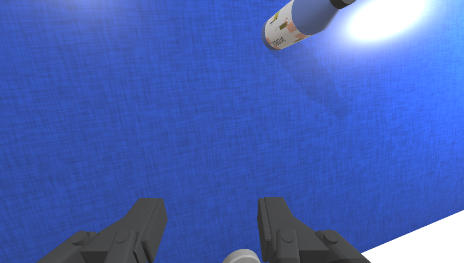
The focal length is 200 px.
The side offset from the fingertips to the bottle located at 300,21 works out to 99 millimetres right.
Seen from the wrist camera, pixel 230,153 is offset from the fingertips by 5 millimetres right.
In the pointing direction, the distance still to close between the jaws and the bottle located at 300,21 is 236 millimetres.
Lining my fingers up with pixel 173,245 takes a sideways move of 103 millimetres left.
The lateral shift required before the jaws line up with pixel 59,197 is 265 millimetres left.
